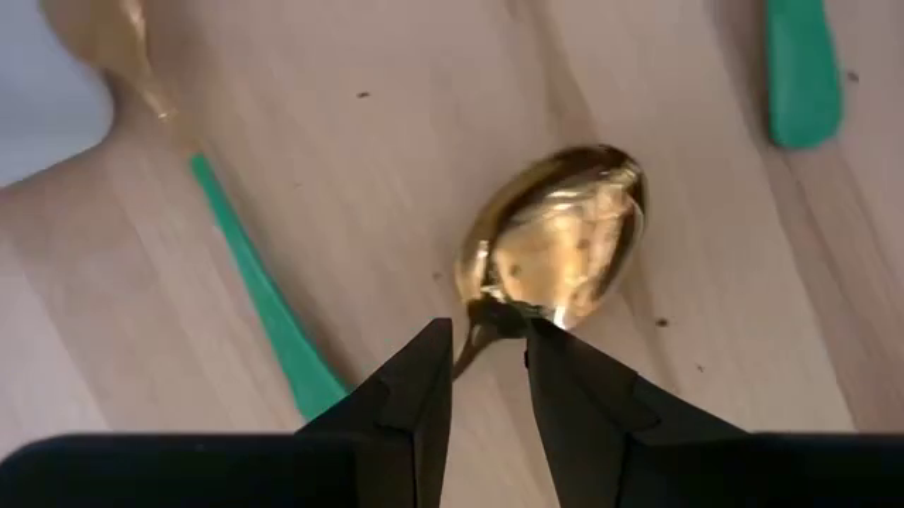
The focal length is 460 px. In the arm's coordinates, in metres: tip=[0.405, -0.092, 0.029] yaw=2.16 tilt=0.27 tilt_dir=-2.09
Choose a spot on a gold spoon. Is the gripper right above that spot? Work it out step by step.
Gold spoon: at (555, 243)
Spot straight below the gripper: (500, 322)
Error right in the image ≈ 0.014 m
Error up in the image ≈ 0.023 m
Image right, in the arm's axes = (cos(yaw), sin(yaw)) = (cos(2.16), sin(2.16)) = (-0.556, 0.831)
Image up, in the arm's axes = (-sin(yaw), cos(yaw)) = (-0.831, -0.556)
Move = error right × image right + error up × image up = 0.014 × (-0.556, 0.831) + 0.023 × (-0.831, -0.556) = (-0.027, -0.001) m
Target = tip + move = (0.405, -0.092) + (-0.027, -0.001) = (0.378, -0.093) m
Length of the move = √((-0.027)² + (-0.001)²) = 0.027 m
Lined up (within 0.02 m)? 0.027 ≥ 0.02, so no
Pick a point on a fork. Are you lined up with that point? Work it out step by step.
Fork: at (252, 274)
Spot straight below the gripper: (500, 322)
Error right in the image ≈ -0.078 m
Error up in the image ≈ 0.010 m
Image right, in the arm's axes = (cos(yaw), sin(yaw)) = (cos(2.16), sin(2.16)) = (-0.556, 0.831)
Image up, in the arm's axes = (-sin(yaw), cos(yaw)) = (-0.831, -0.556)
Move = error right × image right + error up × image up = -0.078 × (-0.556, 0.831) + 0.010 × (-0.831, -0.556) = (0.035, -0.070) m
Target = tip + move = (0.405, -0.092) + (0.035, -0.070) = (0.440, -0.162) m
Length of the move = √(0.035² + (-0.070)²) = 0.078 m
Lined up (within 0.02 m)? 0.078 ≥ 0.02, so no
